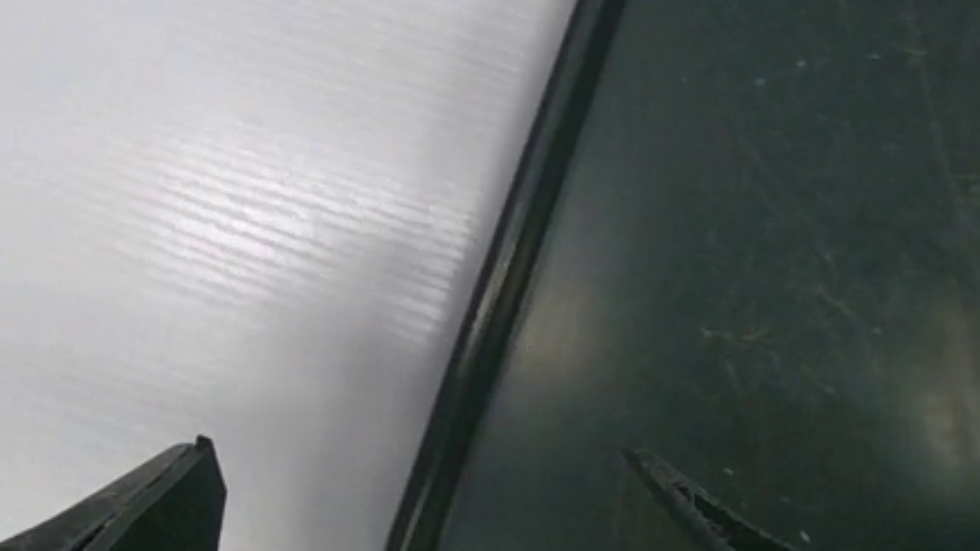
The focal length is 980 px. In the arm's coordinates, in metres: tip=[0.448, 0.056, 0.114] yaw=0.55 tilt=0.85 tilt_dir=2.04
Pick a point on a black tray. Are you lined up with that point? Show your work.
Black tray: at (942, 246)
Where the gripper would land, going straight down: (397, 401)
Gap right in the picture ≈ 0.152 m
Gap up in the picture ≈ 0.043 m
Picture right, in the arm's axes = (cos(yaw), sin(yaw)) = (cos(0.55), sin(0.55)) = (0.853, 0.523)
Picture up, in the arm's axes = (-sin(yaw), cos(yaw)) = (-0.523, 0.853)
Move = gap right × picture right + gap up × picture up = 0.152 × (0.853, 0.523) + 0.043 × (-0.523, 0.853) = (0.107, 0.116) m
New position = tip + move = (0.448, 0.056) + (0.107, 0.116) = (0.555, 0.172) m
Distance to move = √(0.107² + 0.116²) = 0.158 m
Lined up (within 0.02 m)? 0.158 ≥ 0.02, so no
